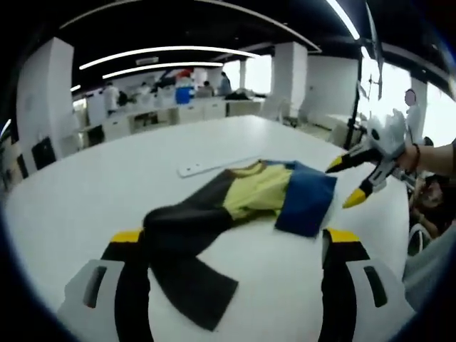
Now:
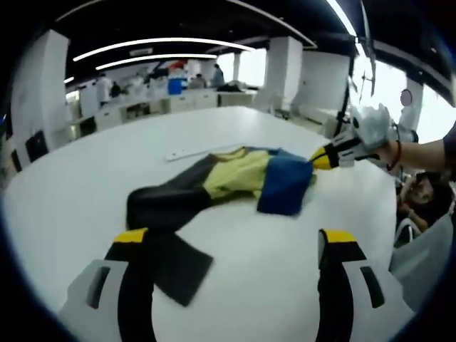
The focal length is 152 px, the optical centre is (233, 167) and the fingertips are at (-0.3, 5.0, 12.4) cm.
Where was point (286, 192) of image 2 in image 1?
[308, 211]
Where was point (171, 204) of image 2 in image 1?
[190, 226]
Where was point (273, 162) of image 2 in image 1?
[294, 178]
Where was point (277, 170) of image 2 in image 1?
[298, 187]
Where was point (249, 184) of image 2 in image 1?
[271, 203]
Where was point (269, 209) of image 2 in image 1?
[289, 229]
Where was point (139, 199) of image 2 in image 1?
[156, 220]
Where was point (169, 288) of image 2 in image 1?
[194, 314]
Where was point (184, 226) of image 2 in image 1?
[206, 250]
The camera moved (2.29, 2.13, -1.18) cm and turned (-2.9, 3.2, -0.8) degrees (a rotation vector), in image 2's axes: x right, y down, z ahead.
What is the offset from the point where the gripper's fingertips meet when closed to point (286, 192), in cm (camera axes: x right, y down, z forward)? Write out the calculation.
In image 1: (308, 211)
Lens distortion: too large to triangulate
Estimated depth ≈ 26.1 cm
Right of the camera ≈ 9.6 cm
Down from the camera ≈ 4.5 cm
From the fingertips = (right, down, depth) − fingertips = (9.6, 4.5, 26.1) − (-0.3, 5.0, 12.4) = (9.9, -0.5, 13.7) cm
Is that point where the fingertips would close? no
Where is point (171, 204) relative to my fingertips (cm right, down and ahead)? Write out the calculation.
In image 1: (190, 226)
Lens distortion: too large to triangulate
Estimated depth ≈ 24.0 cm
Right of the camera ≈ -10.7 cm
Down from the camera ≈ 6.3 cm
From the fingertips = (right, down, depth) − fingertips = (-10.7, 6.3, 24.0) − (-0.3, 5.0, 12.4) = (-10.4, 1.3, 11.6) cm
Is that point where the fingertips would close? no
